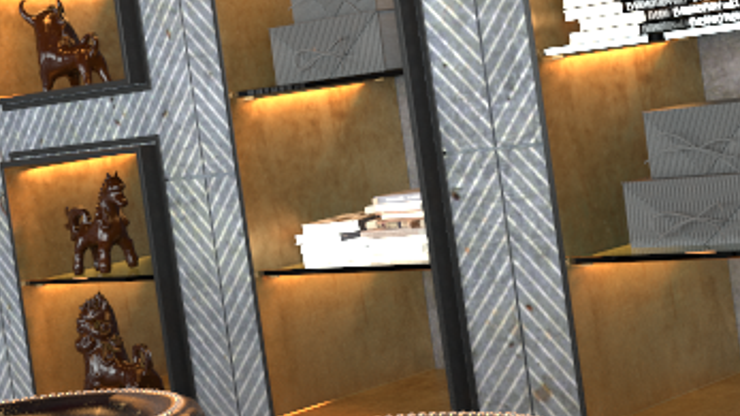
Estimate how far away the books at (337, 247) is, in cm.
517.3
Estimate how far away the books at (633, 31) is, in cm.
442.7
